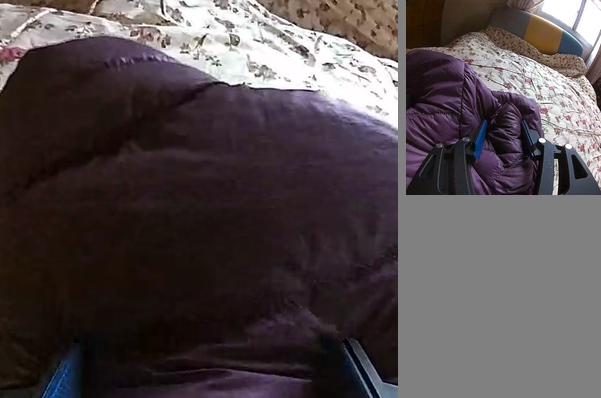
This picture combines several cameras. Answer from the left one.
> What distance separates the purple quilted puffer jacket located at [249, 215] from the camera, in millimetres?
112mm
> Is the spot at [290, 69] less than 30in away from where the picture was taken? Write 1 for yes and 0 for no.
1
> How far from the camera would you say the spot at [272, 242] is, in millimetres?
111mm
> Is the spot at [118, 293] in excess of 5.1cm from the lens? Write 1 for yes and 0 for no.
1
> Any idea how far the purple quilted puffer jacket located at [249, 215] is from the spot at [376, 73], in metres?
0.531m
